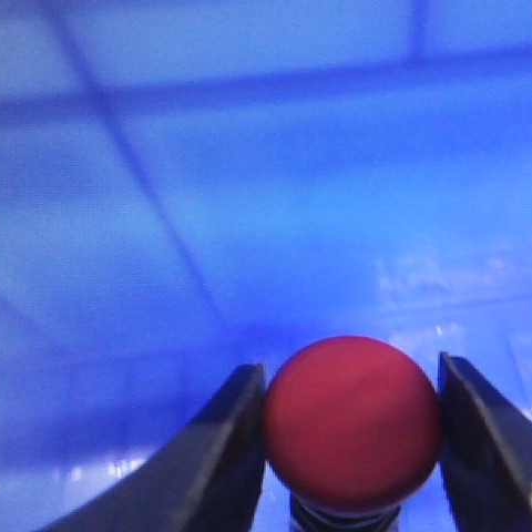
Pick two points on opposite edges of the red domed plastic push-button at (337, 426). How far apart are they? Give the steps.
True size ~ 3.2 cm
Edges: (264, 426), (440, 426)
Size in pixels = 440 - 264 = 176 px
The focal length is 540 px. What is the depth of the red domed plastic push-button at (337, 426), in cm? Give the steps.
Depth = focal length * true size / size in pixels = 540 * 3.2 / 176 = 9.8 cm
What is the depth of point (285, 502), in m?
0.200
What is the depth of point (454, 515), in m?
0.103
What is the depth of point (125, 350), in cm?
22.8
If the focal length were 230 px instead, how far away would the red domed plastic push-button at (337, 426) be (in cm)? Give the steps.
Depth = focal length * true size / size in pixels = 230 * 3.2 / 176 = 4.2 cm
